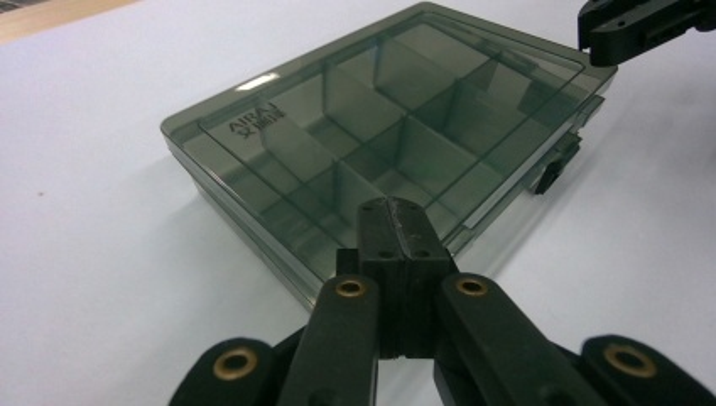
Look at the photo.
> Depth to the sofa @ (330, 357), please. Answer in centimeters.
Sofa not visible.
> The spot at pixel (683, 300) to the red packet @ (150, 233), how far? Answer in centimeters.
Can't see any red packet.
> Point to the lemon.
Lemon not found.
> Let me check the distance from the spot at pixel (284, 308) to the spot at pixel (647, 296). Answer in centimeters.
18.0
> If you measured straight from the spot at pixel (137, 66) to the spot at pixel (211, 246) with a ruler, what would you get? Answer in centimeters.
17.0
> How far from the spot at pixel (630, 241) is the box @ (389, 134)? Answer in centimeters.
14.8
